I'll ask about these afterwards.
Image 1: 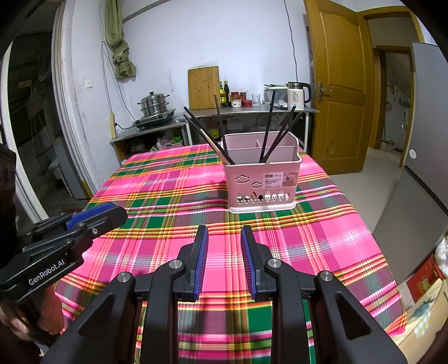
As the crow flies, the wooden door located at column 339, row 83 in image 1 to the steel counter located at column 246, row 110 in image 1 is 0.97 metres.
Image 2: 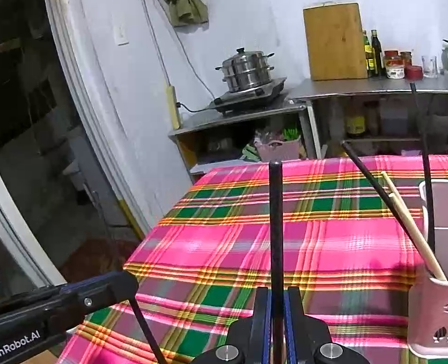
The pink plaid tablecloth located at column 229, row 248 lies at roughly 0.44 metres from the camera.
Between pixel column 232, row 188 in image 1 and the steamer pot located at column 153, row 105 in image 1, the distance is 1.38 metres.
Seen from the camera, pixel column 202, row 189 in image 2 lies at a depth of 0.68 metres.
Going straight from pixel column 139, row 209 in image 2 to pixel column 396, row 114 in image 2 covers 1.46 metres.
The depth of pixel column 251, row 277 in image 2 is 0.37 metres.
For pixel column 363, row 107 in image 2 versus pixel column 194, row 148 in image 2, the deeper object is pixel column 194, row 148 in image 2.
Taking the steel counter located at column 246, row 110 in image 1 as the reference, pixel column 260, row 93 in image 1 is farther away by 0.27 metres.
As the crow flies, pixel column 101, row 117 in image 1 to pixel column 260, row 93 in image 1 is 1.54 metres.
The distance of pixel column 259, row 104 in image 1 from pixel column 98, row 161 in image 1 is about 1.58 metres.
